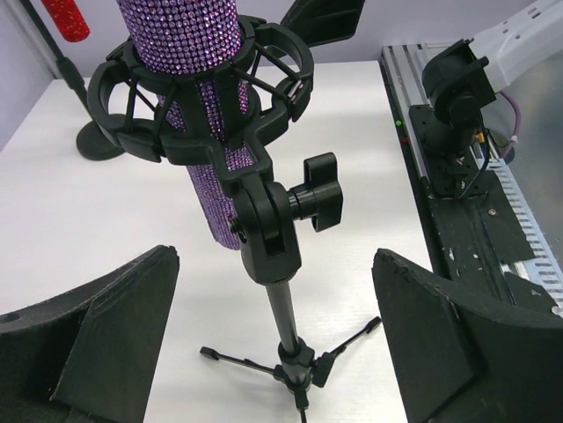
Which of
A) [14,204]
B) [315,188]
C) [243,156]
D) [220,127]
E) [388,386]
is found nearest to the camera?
[315,188]

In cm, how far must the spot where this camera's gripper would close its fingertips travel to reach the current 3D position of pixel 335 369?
26.1

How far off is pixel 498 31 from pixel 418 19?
33.1 centimetres

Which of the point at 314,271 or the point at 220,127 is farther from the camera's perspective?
the point at 314,271

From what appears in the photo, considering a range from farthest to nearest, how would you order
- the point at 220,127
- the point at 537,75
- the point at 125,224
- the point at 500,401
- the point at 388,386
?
the point at 537,75
the point at 125,224
the point at 388,386
the point at 220,127
the point at 500,401

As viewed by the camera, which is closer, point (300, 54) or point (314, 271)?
point (300, 54)

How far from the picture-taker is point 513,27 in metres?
0.390

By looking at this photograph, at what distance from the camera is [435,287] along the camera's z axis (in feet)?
0.316

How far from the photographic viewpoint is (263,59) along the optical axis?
2.383 feet

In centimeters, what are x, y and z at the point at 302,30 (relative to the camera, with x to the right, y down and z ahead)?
(1.5, -13.7, 25.8)

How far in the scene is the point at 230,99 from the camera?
0.142 meters

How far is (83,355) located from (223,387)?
0.315m

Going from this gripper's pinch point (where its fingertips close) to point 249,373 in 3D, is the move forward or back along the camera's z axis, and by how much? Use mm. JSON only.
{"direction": "forward", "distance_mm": 213}

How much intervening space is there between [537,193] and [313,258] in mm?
325

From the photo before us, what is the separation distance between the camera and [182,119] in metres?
0.145

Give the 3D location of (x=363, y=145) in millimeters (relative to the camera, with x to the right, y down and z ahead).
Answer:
(130, -108, 553)

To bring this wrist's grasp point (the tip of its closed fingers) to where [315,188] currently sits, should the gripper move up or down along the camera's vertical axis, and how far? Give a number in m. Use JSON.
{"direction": "up", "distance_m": 0.026}

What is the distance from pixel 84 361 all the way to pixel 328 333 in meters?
0.333

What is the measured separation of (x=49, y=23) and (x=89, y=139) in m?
0.301

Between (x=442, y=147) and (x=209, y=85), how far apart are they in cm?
45.2

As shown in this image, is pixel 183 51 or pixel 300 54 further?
pixel 300 54

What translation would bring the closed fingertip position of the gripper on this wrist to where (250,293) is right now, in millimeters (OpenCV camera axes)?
(-35, 78, 267)

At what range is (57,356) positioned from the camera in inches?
2.71

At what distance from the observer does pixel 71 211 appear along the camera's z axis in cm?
51.6

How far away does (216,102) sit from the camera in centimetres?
14.1

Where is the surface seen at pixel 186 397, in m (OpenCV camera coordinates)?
(-0.098, 0.189, 0.352)

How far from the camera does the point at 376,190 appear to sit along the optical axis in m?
0.496
